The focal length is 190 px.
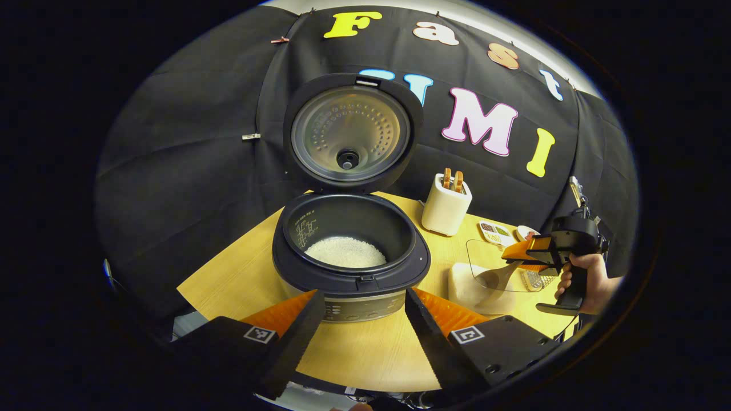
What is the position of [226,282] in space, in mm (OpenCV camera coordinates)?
(-290, 173, 264)

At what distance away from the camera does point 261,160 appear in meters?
0.837

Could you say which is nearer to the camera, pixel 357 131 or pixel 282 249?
pixel 282 249

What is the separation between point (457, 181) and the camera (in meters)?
0.522

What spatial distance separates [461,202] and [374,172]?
0.307 m

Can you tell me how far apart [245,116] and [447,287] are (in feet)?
3.698

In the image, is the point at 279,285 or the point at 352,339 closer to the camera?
the point at 352,339

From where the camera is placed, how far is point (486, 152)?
653 millimetres

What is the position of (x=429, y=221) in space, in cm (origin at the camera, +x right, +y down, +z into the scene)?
(20.7, 4.7, 57.2)

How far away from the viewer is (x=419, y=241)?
0.930 ft

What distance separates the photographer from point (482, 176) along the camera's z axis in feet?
2.303

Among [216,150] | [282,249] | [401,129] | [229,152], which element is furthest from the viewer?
[229,152]

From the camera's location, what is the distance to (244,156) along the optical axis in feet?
2.451

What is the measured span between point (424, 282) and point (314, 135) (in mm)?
417

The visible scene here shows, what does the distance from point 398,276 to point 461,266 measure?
276mm

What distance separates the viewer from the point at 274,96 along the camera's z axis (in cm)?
70.8

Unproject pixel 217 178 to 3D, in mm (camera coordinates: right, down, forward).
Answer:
(-683, -160, 620)

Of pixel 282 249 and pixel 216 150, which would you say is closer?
pixel 282 249

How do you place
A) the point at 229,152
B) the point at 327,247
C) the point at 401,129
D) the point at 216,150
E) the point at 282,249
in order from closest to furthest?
the point at 282,249
the point at 401,129
the point at 327,247
the point at 216,150
the point at 229,152

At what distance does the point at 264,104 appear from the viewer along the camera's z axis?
2.315 ft

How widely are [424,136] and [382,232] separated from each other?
563 mm

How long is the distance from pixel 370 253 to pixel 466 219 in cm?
52.2

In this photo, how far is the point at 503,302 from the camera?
0.253 meters
